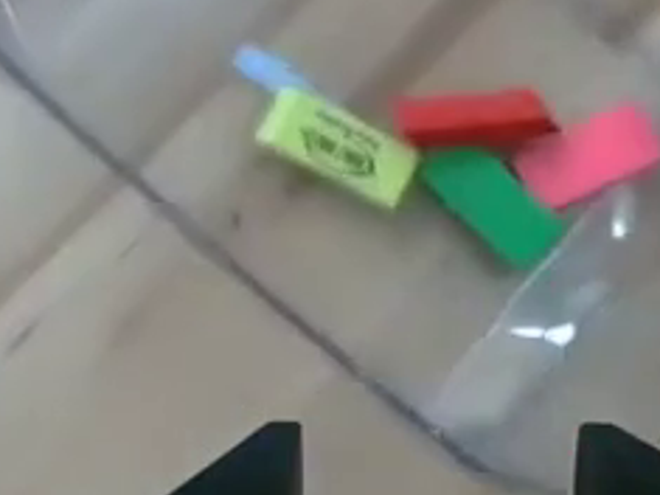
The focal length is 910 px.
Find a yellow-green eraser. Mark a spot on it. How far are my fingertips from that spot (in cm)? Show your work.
Where the fingertips would meet: pixel (456, 471), depth ≈ 11.0 cm
Yellow-green eraser: pixel (313, 133), depth ≈ 29.2 cm
Ahead = object depth − fingertip depth = 29.2 − 11.0 = 18.2 cm
Right of the fingertips ≈ -2.9 cm
Down from the fingertips ≈ -7.6 cm
Total distance = √(ahead² + right² + down²) = √(18.2² + (-2.9)² + (-7.6)²) = 19.9 cm
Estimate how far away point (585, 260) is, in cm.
29.6
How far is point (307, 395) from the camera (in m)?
0.29
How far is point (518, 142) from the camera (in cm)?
29.0
